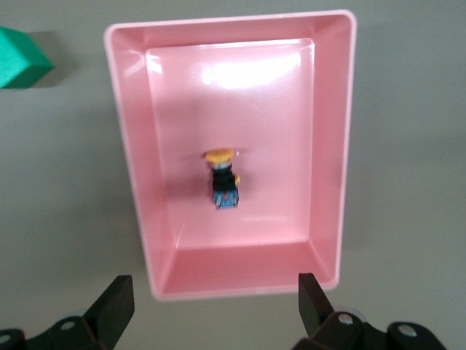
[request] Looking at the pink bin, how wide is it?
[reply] My estimate is 0.24 m.
